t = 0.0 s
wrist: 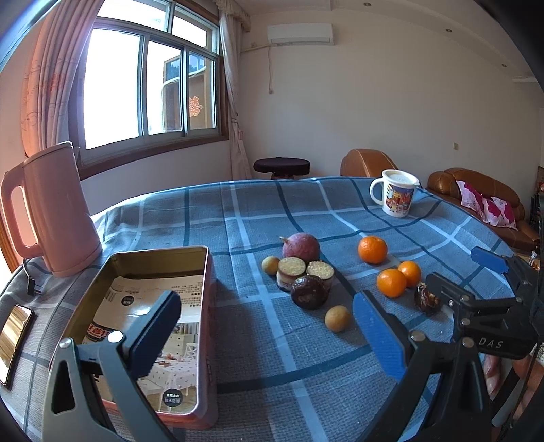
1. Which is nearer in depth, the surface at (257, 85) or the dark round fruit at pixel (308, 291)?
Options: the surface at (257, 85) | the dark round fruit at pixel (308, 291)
the dark round fruit at pixel (308, 291)
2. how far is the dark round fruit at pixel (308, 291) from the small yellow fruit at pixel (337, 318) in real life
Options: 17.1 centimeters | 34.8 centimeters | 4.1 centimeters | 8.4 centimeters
4.1 centimeters
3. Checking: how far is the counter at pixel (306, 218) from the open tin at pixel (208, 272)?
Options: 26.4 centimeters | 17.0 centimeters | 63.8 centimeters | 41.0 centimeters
26.4 centimeters
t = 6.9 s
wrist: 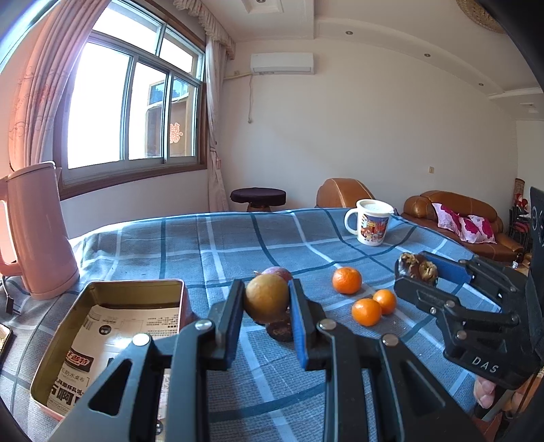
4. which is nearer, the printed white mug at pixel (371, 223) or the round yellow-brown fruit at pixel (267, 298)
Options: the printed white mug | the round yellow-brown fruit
the round yellow-brown fruit
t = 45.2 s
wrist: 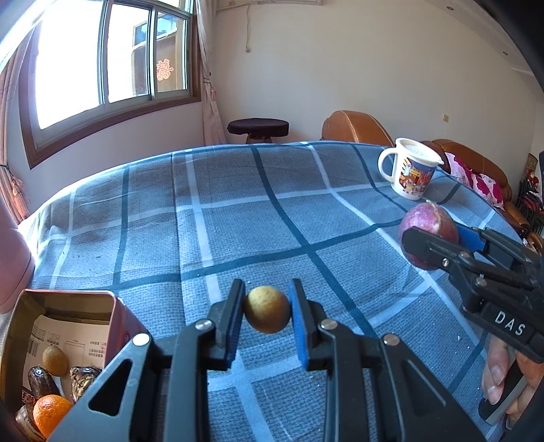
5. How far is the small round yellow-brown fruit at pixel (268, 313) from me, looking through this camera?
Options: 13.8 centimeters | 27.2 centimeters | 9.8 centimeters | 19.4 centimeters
9.8 centimeters
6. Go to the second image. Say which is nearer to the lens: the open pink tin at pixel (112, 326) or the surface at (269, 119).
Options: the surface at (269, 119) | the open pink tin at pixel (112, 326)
the open pink tin at pixel (112, 326)
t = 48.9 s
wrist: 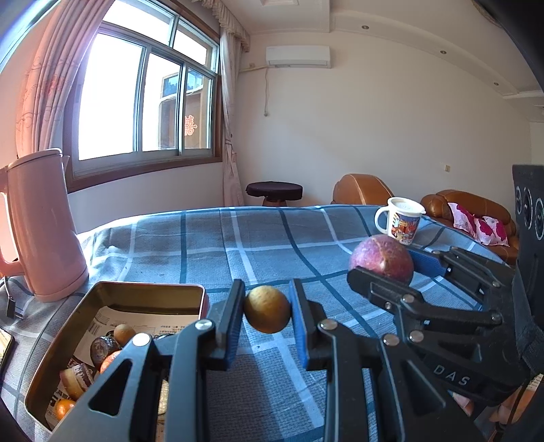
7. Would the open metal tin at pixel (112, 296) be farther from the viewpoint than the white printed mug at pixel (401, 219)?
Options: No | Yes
No
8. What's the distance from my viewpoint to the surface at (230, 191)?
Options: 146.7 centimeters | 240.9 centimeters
240.9 centimeters
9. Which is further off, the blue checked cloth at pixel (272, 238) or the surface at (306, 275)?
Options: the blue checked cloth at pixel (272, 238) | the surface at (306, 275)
the blue checked cloth at pixel (272, 238)
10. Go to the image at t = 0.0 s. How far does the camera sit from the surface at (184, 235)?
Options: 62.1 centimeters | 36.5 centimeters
36.5 centimeters
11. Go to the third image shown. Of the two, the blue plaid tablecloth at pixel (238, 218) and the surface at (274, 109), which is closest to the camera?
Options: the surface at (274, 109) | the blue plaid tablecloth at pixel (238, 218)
the blue plaid tablecloth at pixel (238, 218)
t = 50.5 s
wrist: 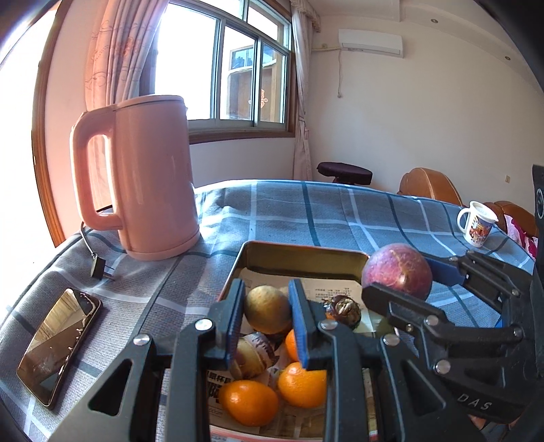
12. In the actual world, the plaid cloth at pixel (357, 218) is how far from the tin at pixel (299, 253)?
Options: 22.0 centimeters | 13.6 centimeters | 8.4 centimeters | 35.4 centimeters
22.0 centimeters
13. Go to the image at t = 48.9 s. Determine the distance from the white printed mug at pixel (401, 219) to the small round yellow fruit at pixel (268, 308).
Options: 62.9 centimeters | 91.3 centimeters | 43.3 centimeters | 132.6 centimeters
43.3 centimeters
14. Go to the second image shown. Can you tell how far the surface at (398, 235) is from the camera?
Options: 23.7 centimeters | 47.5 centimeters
47.5 centimeters
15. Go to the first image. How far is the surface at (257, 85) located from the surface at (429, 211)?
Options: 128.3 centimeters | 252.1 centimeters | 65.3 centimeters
252.1 centimeters
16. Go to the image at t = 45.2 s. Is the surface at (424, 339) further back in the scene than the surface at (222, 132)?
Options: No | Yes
No
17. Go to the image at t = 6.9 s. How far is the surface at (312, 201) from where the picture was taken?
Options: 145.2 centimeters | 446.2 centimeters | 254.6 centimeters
254.6 centimeters
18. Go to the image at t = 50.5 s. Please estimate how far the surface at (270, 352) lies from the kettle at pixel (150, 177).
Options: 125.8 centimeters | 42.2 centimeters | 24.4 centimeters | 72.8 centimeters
24.4 centimeters
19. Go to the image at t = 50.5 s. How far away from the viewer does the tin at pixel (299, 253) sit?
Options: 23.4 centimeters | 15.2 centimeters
23.4 centimeters
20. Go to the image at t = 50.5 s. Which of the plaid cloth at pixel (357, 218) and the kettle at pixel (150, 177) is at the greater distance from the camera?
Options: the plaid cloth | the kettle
the plaid cloth
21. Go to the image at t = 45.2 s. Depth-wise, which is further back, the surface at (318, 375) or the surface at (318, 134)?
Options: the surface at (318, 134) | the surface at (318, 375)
the surface at (318, 134)
